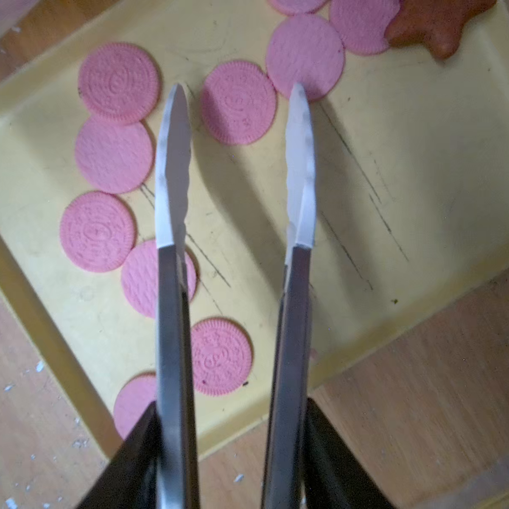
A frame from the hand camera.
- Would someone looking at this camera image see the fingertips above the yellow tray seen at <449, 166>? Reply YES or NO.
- NO
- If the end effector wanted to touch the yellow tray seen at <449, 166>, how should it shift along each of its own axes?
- 13.0 centimeters right; 5.5 centimeters up; 10.7 centimeters forward
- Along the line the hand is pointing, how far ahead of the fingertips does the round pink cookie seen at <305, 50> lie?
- 12.6 centimeters
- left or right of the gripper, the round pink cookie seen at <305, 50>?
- Right
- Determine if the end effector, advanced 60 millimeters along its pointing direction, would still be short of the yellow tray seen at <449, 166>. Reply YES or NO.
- YES
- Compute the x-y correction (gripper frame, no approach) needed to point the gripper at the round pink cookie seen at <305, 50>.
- 4.4 centimeters right; 11.1 centimeters up
